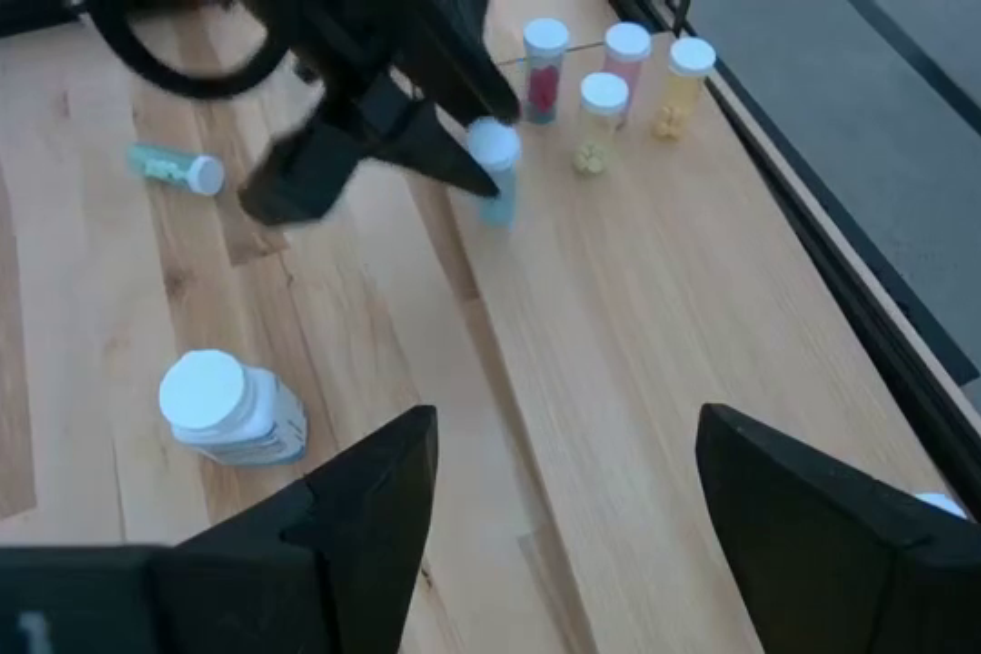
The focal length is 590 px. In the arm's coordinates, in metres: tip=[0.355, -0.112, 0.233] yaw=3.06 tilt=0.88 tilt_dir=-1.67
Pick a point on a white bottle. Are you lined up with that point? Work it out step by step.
White bottle: at (231, 409)
Where the gripper would land, going straight down: (534, 584)
Offset right in the picture ~ -0.142 m
Offset up in the picture ~ 0.064 m
Picture right, in the arm's axes = (cos(yaw), sin(yaw)) = (cos(3.06), sin(3.06)) = (-0.997, 0.082)
Picture up, in the arm's axes = (-sin(yaw), cos(yaw)) = (-0.082, -0.997)
Move = offset right * picture right + offset up * picture up = -0.142 * (-0.997, 0.082) + 0.064 * (-0.082, -0.997) = (0.136, -0.075) m
Goal = tip + move = (0.355, -0.112) + (0.136, -0.075) = (0.491, -0.187) m
Length of the move = sqrt(0.136**2 + (-0.075)**2) = 0.155 m
Lined up (within 0.02 m)? 0.155 >= 0.02, so no
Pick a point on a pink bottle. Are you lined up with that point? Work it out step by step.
Pink bottle: at (627, 37)
Where the gripper would land, going straight down: (534, 584)
Offset right in the picture ~ 0.053 m
Offset up in the picture ~ 0.278 m
Picture right, in the arm's axes = (cos(yaw), sin(yaw)) = (cos(3.06), sin(3.06)) = (-0.997, 0.082)
Picture up, in the arm's axes = (-sin(yaw), cos(yaw)) = (-0.082, -0.997)
Move = offset right * picture right + offset up * picture up = 0.053 * (-0.997, 0.082) + 0.278 * (-0.082, -0.997) = (-0.076, -0.273) m
Goal = tip + move = (0.355, -0.112) + (-0.076, -0.273) = (0.279, -0.385) m
Length of the move = sqrt((-0.076)**2 + (-0.273)**2) = 0.283 m
Lined up (within 0.02 m)? 0.283 >= 0.02, so no
